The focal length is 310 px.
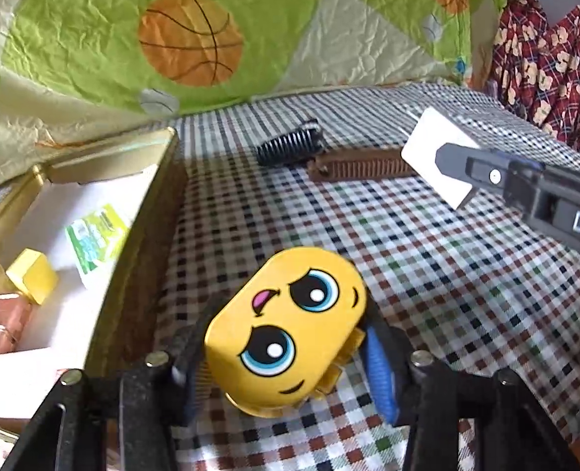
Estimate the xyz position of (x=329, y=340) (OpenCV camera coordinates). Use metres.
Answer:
(0.012, 0.033, 0.090)

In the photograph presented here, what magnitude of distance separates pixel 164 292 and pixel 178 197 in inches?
3.84

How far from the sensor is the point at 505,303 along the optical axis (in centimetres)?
15.5

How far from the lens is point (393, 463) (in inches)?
3.89

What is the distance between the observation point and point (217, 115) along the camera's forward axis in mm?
438

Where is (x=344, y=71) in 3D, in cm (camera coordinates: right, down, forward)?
(9.9, -29.6, 48.3)

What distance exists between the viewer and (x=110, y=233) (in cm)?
17.9

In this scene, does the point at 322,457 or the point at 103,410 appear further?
the point at 322,457

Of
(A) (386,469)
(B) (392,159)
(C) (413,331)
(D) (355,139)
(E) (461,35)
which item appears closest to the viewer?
(A) (386,469)

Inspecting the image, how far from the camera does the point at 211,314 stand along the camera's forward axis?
0.330ft

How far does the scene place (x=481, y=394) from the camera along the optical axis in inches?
2.43

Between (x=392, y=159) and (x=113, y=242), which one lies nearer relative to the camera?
(x=113, y=242)

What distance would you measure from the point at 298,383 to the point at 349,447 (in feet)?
0.194

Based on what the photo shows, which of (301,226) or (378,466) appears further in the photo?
(301,226)

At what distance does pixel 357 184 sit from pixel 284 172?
73 millimetres

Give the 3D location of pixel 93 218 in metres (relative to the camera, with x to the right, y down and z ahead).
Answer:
(-0.148, -0.012, 0.194)

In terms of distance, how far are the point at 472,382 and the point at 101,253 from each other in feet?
0.651

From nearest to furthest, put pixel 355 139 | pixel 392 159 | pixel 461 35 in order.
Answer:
1. pixel 392 159
2. pixel 355 139
3. pixel 461 35

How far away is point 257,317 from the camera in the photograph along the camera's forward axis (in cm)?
9.4

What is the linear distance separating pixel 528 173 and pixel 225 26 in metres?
0.438

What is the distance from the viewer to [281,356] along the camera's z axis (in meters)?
0.087

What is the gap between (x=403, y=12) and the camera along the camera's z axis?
435 millimetres

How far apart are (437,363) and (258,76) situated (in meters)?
0.473
